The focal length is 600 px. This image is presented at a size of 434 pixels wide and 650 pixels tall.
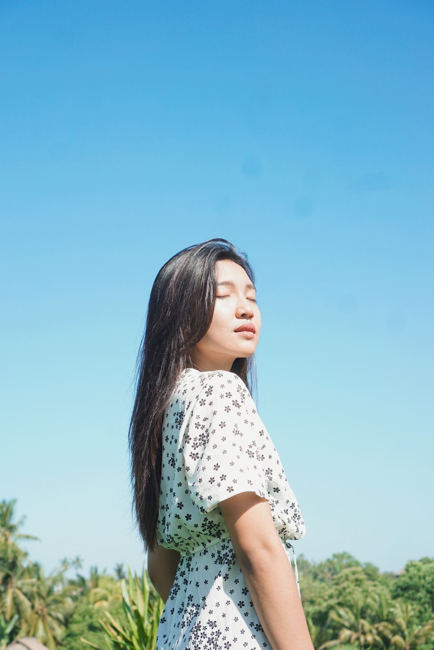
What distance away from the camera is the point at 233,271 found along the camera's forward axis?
1.81 m

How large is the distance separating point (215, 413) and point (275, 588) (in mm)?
393

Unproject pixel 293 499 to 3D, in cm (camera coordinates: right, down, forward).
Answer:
(19, 43, 147)

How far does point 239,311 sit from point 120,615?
37060 millimetres

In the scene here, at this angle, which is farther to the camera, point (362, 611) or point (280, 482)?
point (362, 611)

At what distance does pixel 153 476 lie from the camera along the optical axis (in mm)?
1661

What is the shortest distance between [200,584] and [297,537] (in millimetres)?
268

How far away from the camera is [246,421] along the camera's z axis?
4.63ft

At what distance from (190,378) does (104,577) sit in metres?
45.1

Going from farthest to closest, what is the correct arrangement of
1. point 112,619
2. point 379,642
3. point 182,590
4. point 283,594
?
point 379,642 → point 112,619 → point 182,590 → point 283,594

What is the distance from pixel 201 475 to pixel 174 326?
51 cm

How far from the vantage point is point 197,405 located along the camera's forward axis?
4.75 ft

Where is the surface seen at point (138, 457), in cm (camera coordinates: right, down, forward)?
(-22, 37, 169)

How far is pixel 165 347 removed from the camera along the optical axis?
1721mm

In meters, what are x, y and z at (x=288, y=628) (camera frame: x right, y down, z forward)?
(0.15, 0.63, 1.25)

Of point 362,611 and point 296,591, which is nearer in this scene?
point 296,591

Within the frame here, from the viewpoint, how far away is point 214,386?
144cm

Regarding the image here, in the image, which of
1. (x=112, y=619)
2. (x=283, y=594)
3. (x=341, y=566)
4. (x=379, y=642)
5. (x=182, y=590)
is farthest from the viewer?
(x=341, y=566)

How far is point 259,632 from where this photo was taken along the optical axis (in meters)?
1.30

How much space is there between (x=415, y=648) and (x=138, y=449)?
3703 cm

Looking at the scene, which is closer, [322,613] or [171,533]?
[171,533]

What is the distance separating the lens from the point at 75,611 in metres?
35.8

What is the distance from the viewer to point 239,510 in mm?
1295
